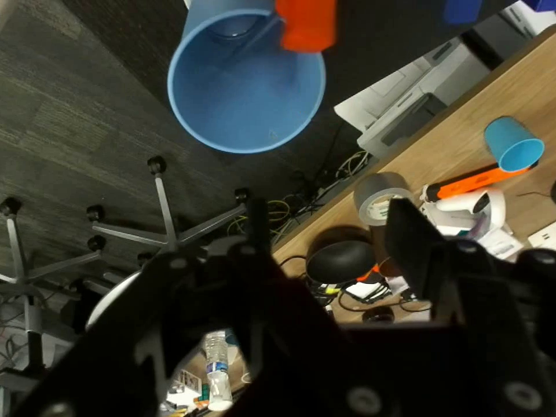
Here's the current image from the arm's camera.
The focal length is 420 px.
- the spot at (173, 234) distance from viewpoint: 173.1 centimetres
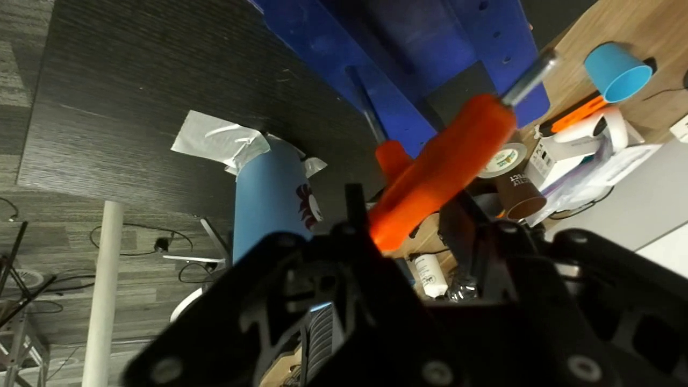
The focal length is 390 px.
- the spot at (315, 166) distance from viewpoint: 39.1 centimetres
